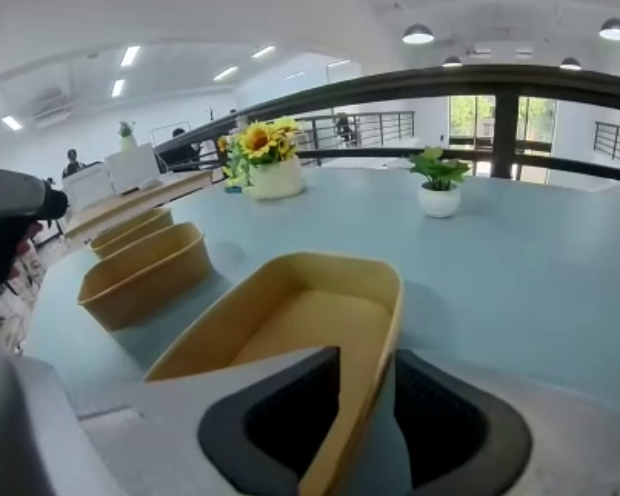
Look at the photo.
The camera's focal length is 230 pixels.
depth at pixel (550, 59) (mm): 2332
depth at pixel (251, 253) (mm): 317
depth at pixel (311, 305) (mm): 196
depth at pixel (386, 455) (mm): 93
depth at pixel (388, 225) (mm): 307
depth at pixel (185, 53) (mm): 3752
